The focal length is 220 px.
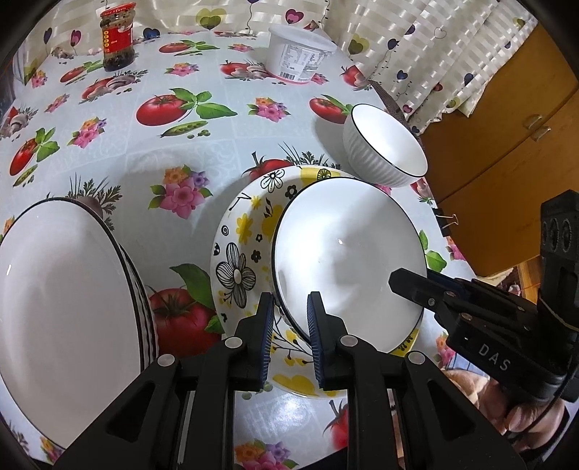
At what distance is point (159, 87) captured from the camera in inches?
8.70

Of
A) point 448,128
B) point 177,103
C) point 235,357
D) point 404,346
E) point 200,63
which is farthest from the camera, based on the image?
point 448,128

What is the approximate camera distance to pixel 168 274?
156 mm

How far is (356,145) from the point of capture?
0.694 feet

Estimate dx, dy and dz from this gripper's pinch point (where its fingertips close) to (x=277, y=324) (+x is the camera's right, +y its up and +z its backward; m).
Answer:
(-0.008, -0.027, -0.030)

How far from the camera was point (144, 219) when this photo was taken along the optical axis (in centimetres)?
16.3

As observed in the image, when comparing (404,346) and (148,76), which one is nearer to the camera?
(404,346)

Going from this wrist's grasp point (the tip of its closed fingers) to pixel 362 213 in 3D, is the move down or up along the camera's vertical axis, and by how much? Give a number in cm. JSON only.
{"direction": "up", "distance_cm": 5.8}

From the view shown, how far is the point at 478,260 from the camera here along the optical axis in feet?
2.313

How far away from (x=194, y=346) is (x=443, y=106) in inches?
39.82

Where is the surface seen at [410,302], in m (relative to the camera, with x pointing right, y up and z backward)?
(0.092, -0.045, -0.145)

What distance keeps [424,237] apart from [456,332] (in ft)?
0.724

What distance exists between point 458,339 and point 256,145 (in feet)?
0.812

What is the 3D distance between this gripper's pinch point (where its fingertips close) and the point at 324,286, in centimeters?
4.9

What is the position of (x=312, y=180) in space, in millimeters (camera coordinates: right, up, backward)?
(20, 52, -181)

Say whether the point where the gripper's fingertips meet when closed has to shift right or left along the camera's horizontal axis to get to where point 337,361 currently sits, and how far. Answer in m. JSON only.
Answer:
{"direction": "right", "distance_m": 0.018}

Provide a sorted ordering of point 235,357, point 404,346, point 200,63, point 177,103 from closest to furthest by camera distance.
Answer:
point 235,357
point 404,346
point 177,103
point 200,63

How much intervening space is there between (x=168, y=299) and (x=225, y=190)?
109 millimetres

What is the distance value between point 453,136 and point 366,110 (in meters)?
0.800

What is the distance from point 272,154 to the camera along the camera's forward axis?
23.1 centimetres

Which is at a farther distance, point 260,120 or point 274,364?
point 260,120

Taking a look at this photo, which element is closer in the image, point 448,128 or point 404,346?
point 404,346

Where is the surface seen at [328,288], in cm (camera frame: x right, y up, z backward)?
(3.2, -3.6, -17.1)

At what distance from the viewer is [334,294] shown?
17.2 centimetres

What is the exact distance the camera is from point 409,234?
15.4 cm

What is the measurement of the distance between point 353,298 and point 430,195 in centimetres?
26.4

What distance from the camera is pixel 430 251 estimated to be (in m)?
0.263
